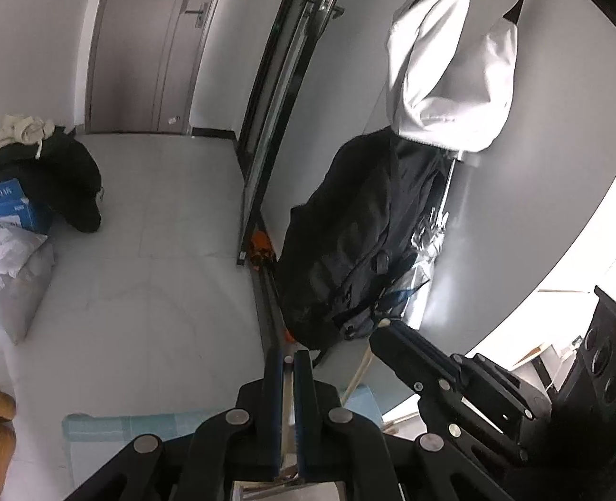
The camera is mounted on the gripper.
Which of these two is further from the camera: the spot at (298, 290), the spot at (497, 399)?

the spot at (298, 290)

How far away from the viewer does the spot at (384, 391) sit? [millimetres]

546 mm

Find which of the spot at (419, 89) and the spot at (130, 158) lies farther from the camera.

the spot at (130, 158)

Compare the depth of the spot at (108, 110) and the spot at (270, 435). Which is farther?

the spot at (108, 110)

